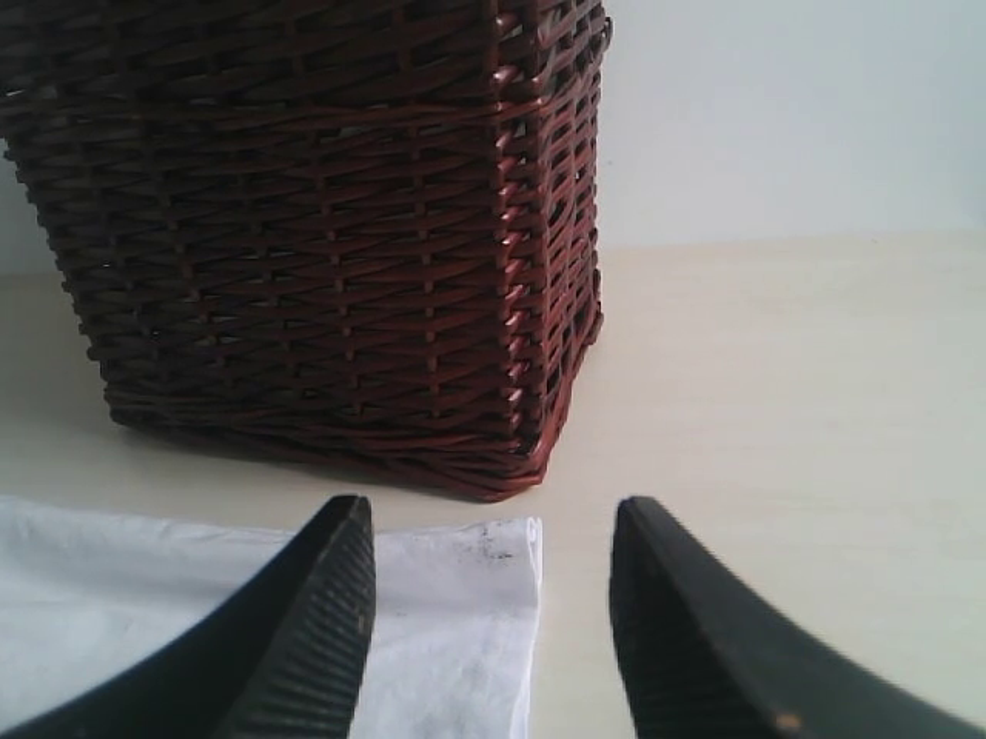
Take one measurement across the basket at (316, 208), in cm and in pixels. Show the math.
Actual size ≈ 30.4 cm
Opposite edges: (54, 250), (593, 250)
Size in pixels = 593 - 54 = 539 px
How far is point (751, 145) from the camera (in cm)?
64.0
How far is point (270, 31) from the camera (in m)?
0.311
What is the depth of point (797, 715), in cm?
6.4
